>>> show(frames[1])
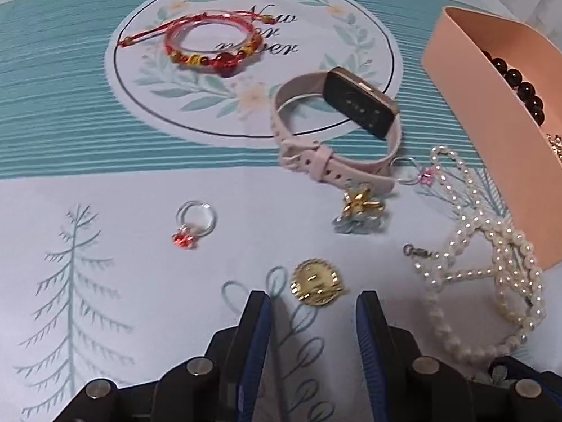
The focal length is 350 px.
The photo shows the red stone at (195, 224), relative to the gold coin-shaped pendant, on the left.
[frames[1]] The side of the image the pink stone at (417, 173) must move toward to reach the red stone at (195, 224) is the left.
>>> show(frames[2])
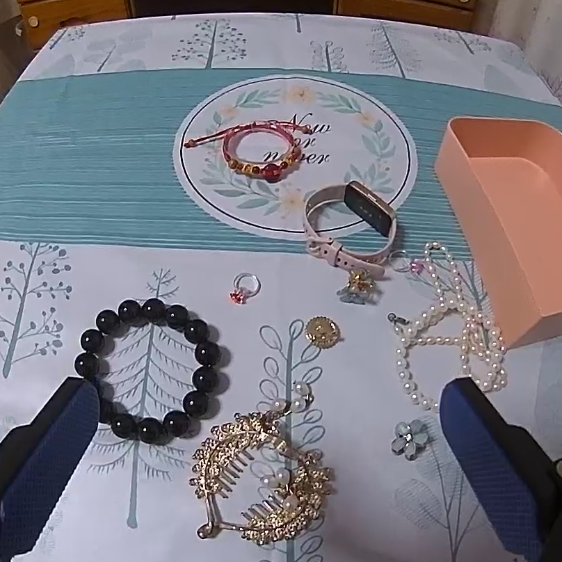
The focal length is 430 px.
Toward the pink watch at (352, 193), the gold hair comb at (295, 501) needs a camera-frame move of 4.5 cm to the right, 17.4 cm up and 9.9 cm forward.
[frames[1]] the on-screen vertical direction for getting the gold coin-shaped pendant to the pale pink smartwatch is up
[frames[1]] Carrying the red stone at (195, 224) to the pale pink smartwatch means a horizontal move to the right in the frame.
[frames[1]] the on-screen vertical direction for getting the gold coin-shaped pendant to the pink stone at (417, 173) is up
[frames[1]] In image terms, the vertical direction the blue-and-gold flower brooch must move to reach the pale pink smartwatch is up.
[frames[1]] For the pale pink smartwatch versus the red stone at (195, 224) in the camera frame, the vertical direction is up.
